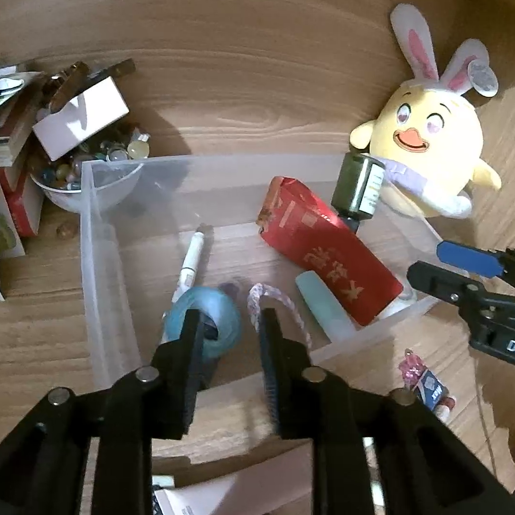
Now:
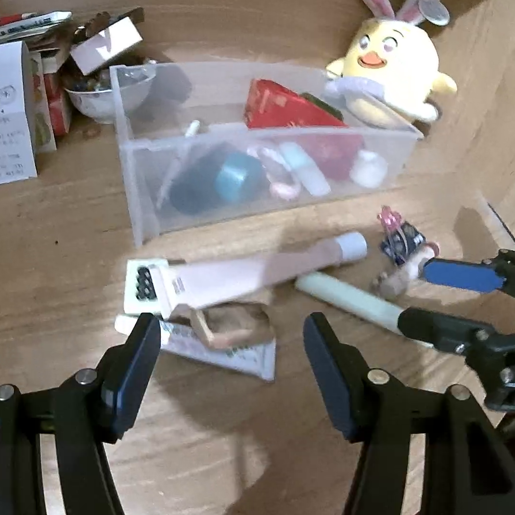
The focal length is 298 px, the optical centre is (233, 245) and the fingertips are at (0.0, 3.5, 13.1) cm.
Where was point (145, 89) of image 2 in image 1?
[129, 185]
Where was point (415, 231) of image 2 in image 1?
[436, 382]
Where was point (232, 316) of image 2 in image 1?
out of view
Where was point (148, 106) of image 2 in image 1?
[136, 196]
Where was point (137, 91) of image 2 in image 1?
[119, 190]
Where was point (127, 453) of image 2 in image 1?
out of view
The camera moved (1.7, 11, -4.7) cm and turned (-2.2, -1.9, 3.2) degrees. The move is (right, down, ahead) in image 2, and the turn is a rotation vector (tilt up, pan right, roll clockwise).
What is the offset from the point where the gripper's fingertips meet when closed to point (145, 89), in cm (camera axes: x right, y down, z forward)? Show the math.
Same point in image 1: (129, 185)
Lens distortion: too large to triangulate
Depth by eye ≈ 25.6 cm
Right of the camera ≈ -8.7 cm
Down from the camera ≈ -15.4 cm
From the fingertips = (right, down, depth) - fingertips = (-8.7, -15.4, 25.6) - (0.0, 3.5, 13.1) = (-8.7, -18.9, 12.5) cm
If I closed now, would that point be between the fingertips? no
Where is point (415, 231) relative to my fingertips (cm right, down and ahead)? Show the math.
Same point in image 1: (436, 382)
Lens distortion: too large to triangulate
Depth by eye ≈ 23.2 cm
Right of the camera ≈ 16.4 cm
Down from the camera ≈ -1.3 cm
From the fingertips = (right, down, depth) - fingertips = (16.4, -1.3, 23.2) - (0.0, 3.5, 13.1) = (16.4, -4.8, 10.1) cm
If I closed now, would that point be between the fingertips? no
